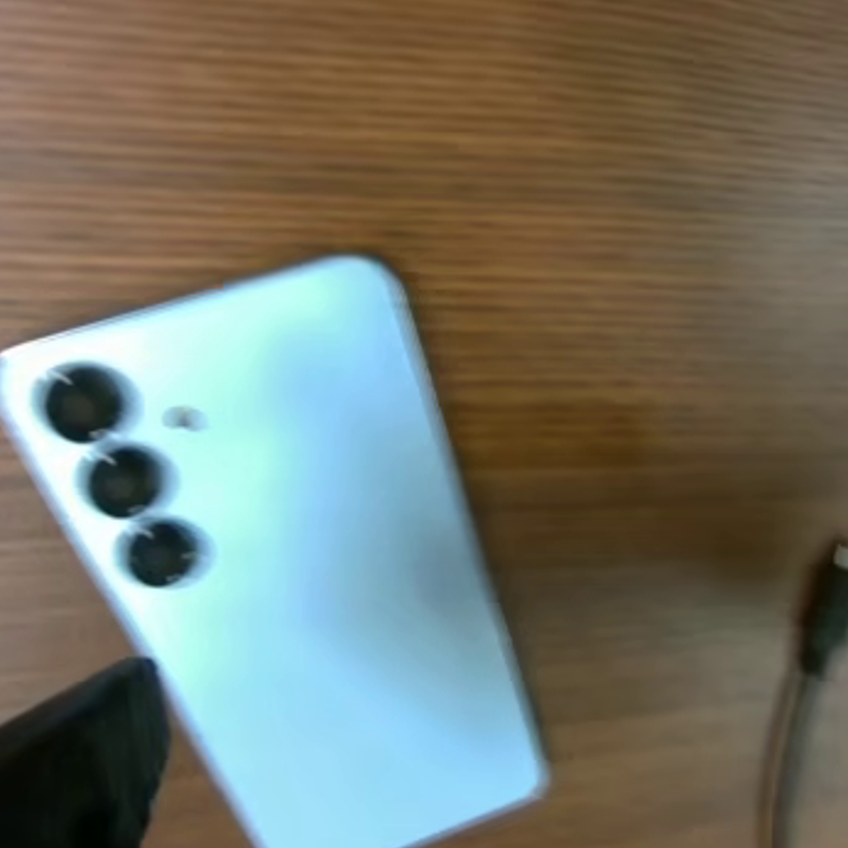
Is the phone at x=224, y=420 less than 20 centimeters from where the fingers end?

Yep.

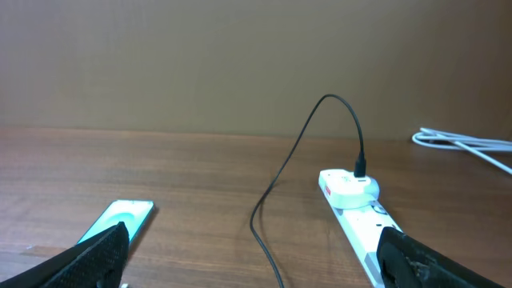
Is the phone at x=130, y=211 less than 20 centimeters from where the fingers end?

Nope.

